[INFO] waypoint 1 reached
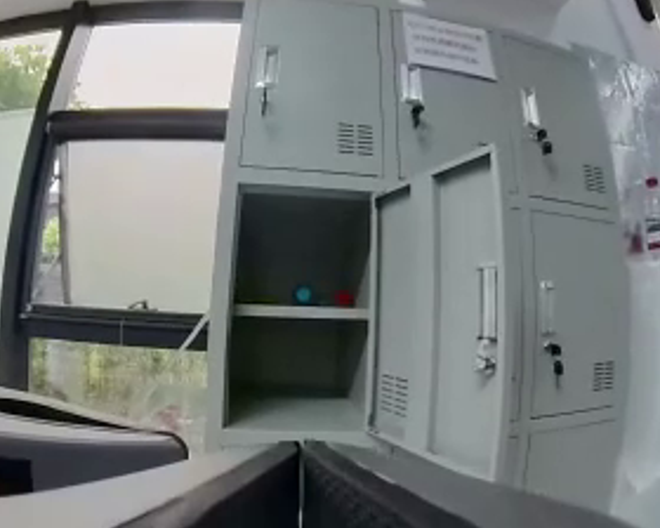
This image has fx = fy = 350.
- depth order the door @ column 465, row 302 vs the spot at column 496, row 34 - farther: The spot at column 496, row 34.
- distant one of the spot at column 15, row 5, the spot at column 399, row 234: The spot at column 15, row 5.
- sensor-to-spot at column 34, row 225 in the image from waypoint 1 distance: 1.153 m.
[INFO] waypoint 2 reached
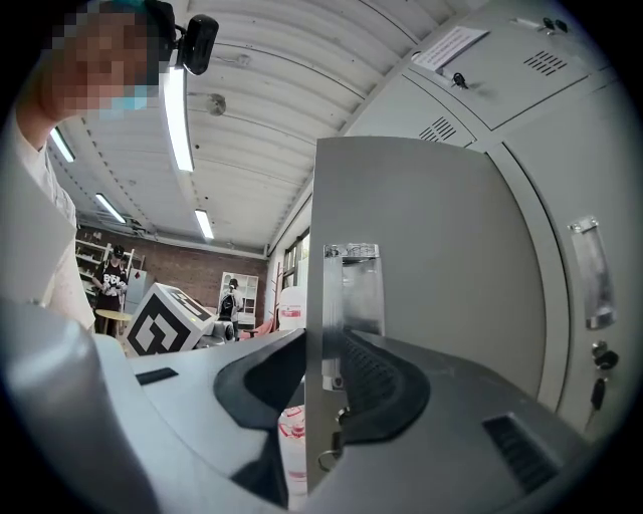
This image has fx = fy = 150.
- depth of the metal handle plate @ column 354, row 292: 0.111 m.
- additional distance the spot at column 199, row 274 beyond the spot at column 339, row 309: 3.672 m.
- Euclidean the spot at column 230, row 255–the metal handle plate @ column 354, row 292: 5.041 m.
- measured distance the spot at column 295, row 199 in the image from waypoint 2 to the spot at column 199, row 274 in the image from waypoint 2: 3.819 m.
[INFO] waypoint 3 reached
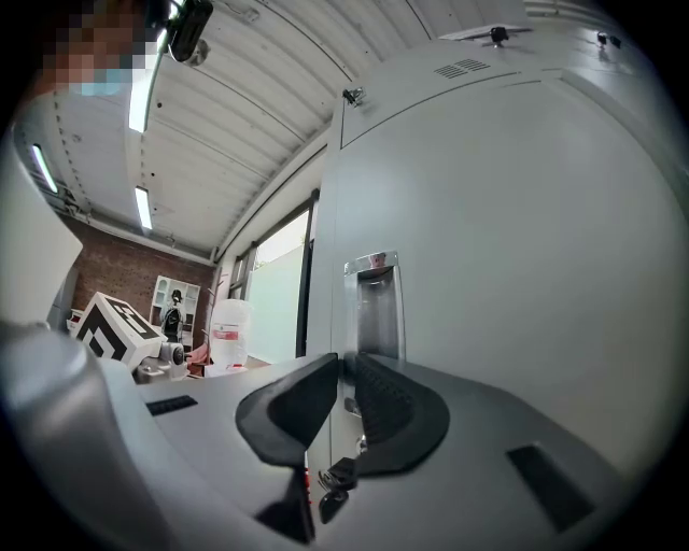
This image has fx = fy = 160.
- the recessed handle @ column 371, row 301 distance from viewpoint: 0.113 m.
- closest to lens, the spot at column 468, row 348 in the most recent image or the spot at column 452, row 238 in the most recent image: The spot at column 468, row 348 in the most recent image.
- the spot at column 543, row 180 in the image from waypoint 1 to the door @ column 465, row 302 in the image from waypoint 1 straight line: 0.439 m.
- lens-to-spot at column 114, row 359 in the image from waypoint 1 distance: 1.280 m.
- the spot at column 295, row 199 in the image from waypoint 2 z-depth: 2.433 m.
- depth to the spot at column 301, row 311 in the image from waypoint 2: 1.293 m.
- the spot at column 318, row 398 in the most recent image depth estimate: 0.079 m.
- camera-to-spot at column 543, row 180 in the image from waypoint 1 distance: 0.701 m.
